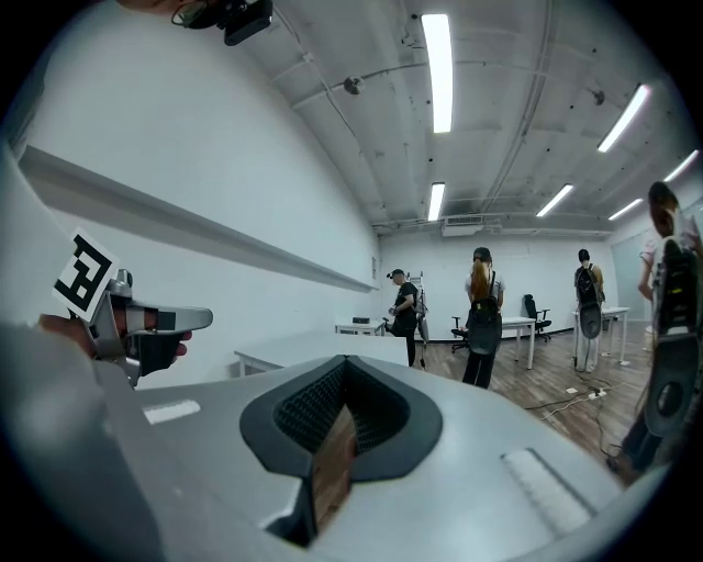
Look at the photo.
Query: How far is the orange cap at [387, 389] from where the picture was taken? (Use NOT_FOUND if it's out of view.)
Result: NOT_FOUND
